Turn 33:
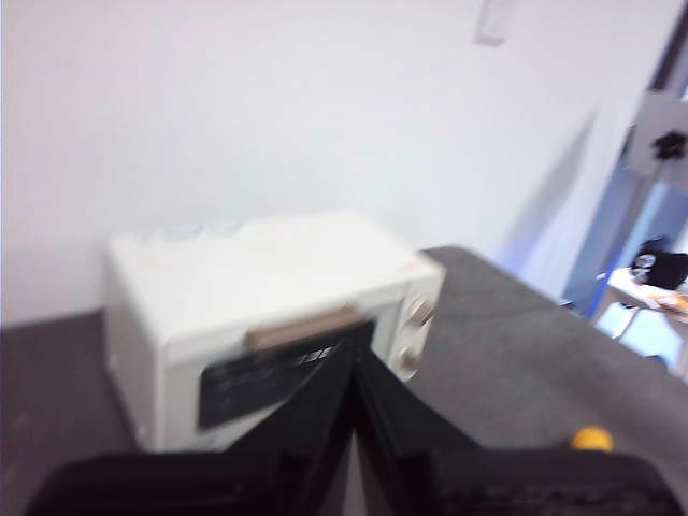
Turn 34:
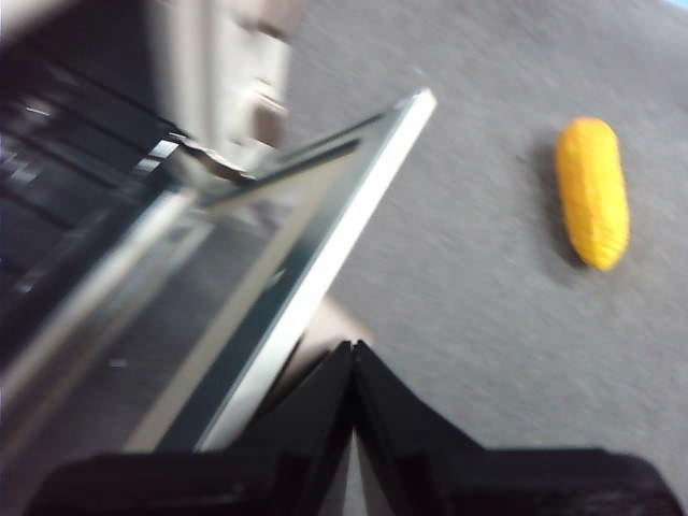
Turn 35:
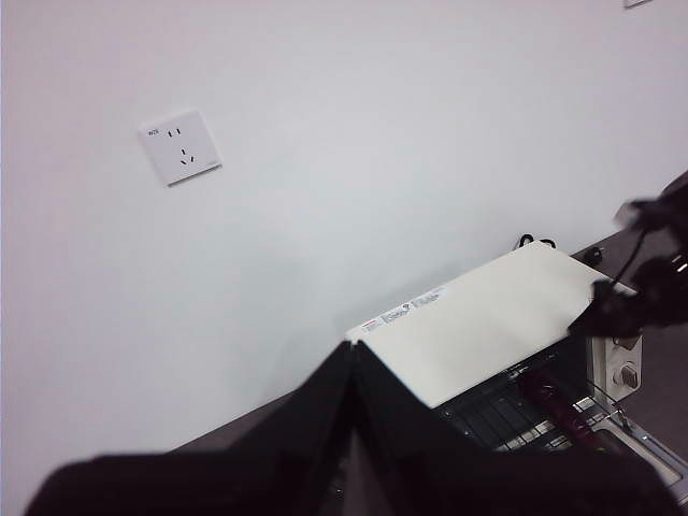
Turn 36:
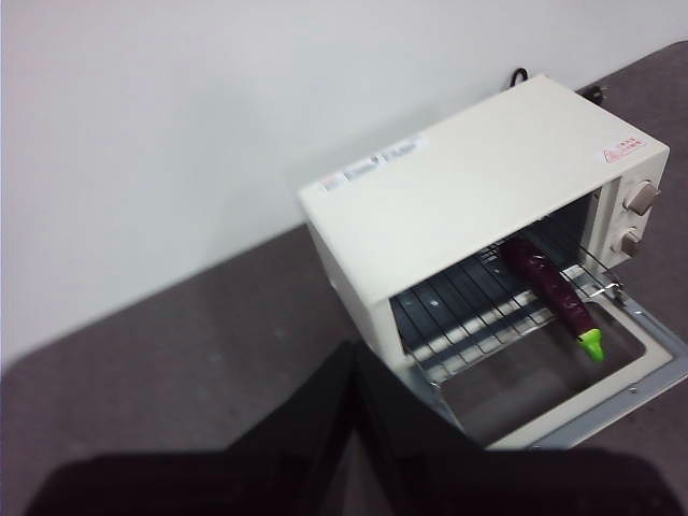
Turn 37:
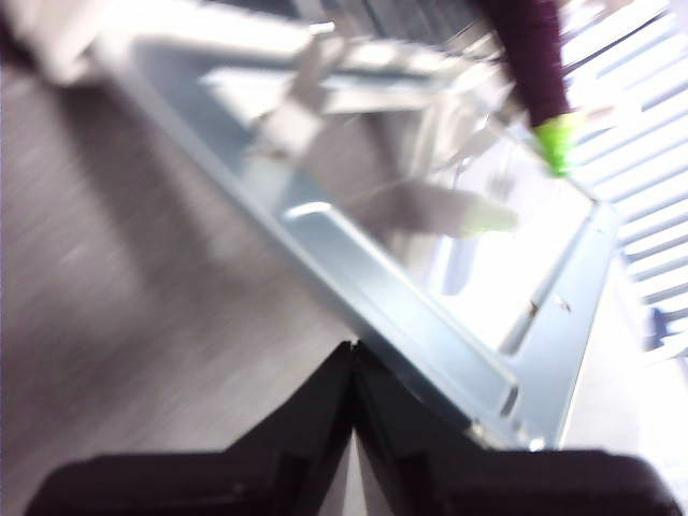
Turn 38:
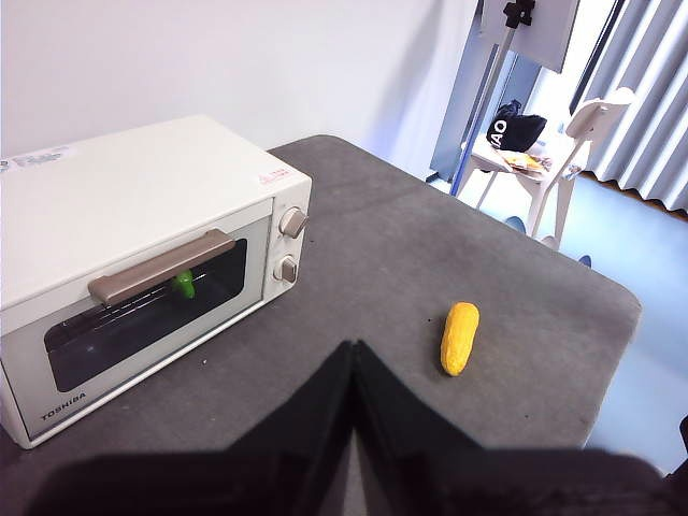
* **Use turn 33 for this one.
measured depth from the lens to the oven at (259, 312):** 478 millimetres
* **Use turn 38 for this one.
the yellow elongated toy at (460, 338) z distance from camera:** 665 millimetres
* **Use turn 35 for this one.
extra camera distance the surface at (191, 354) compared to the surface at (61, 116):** 219 millimetres
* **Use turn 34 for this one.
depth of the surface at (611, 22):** 552 millimetres
